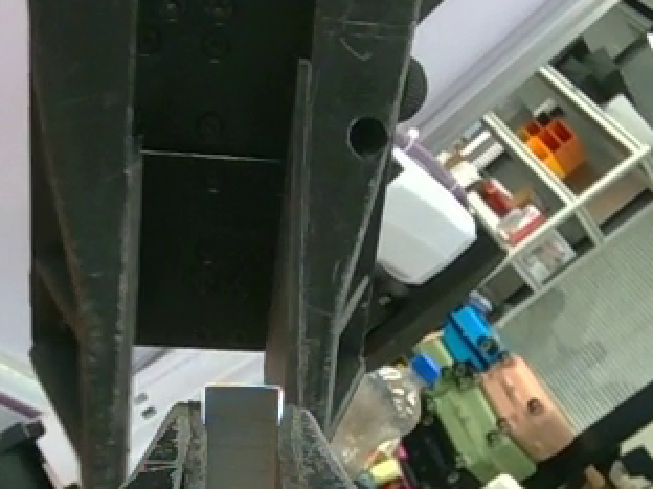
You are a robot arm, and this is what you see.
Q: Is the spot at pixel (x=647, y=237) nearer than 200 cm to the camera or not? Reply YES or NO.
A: NO.
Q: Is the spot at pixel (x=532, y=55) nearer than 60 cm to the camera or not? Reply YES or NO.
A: NO.
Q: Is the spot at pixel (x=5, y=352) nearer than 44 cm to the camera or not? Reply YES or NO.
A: NO.
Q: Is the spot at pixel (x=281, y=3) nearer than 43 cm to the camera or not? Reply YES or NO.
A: YES.
